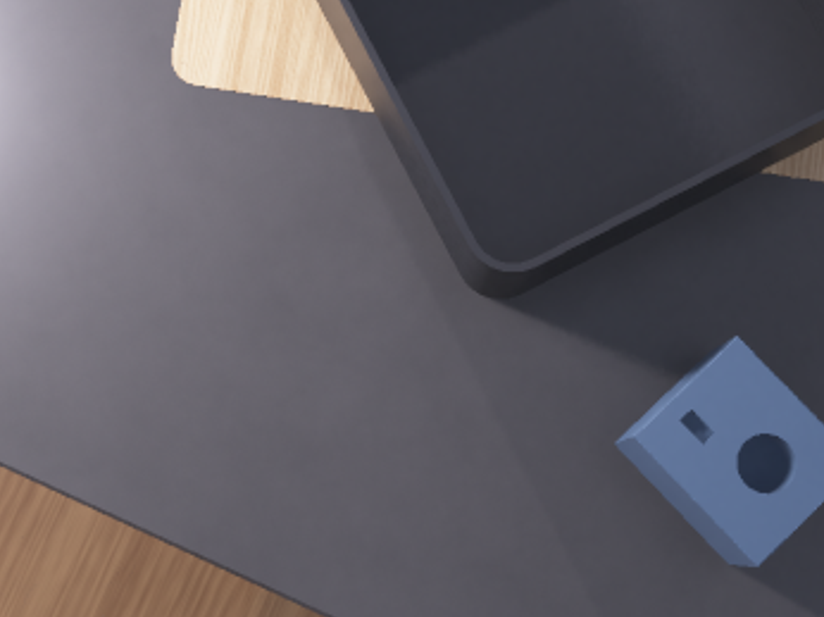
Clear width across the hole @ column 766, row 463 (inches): 1 inch
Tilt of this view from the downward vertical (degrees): 6°
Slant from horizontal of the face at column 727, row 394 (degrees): 0°
